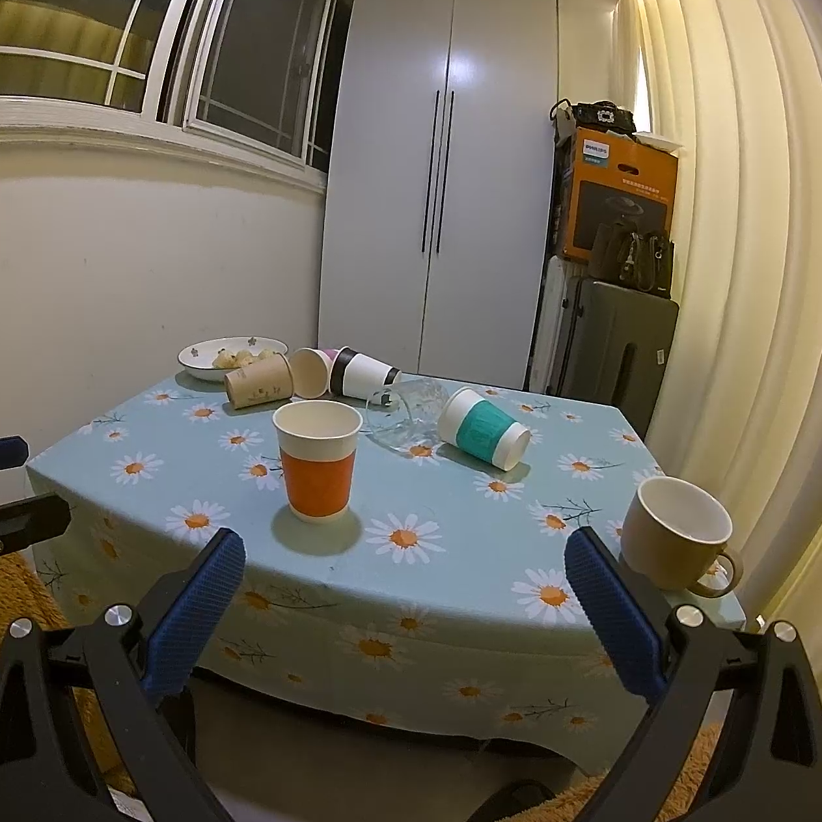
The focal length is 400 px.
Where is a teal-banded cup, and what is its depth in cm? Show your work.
Pixel: (484, 437)
Edges: (444, 407), (523, 455)
Apparent size = √((523 − 444)² + (455 − 407)²) = 92 px
Real size ≈ 10.5 cm
Distance from the camera = focal length × real size / apparent size = 400 × 10.5 / 92 = 45.7 cm
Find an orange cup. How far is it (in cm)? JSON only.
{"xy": [318, 460], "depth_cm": 30.2}
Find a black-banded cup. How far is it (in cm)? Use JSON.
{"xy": [360, 375], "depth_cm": 56.2}
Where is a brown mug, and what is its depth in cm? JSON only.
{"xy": [676, 534], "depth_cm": 24.0}
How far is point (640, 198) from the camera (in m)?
1.12
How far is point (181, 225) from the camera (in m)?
0.84
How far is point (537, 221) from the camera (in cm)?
149.9
